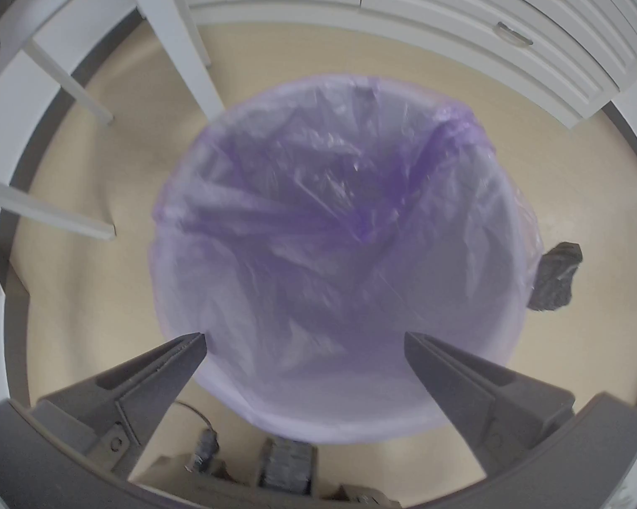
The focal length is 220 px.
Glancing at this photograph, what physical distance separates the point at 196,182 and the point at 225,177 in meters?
0.022

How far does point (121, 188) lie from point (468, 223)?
1.969 ft

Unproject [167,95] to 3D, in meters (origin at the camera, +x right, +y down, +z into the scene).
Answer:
(-0.386, -0.402, 0.388)

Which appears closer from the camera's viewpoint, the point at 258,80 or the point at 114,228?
the point at 114,228

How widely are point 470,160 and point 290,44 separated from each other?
596mm

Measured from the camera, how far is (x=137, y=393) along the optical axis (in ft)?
0.148

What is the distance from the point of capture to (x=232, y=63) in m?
0.403

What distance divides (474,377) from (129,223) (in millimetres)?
534

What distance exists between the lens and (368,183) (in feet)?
0.592

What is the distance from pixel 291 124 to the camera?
0.454 ft

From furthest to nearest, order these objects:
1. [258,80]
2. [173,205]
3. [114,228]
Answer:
[258,80] → [114,228] → [173,205]

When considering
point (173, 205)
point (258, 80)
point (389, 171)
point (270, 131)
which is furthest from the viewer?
point (258, 80)

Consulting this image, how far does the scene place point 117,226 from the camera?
1.136 ft

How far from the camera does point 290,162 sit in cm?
16.3

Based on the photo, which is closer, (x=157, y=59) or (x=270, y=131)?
(x=270, y=131)

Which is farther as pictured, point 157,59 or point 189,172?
point 157,59

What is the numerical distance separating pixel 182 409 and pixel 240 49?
0.855 meters

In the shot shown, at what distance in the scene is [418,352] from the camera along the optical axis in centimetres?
8.9

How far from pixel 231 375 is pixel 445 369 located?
0.101 metres

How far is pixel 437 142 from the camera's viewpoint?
133 millimetres

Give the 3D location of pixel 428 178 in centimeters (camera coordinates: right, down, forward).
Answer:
(8.5, -5.6, 14.9)

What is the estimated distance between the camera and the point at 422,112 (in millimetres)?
124

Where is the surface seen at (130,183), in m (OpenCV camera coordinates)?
(-0.410, -0.146, 0.357)
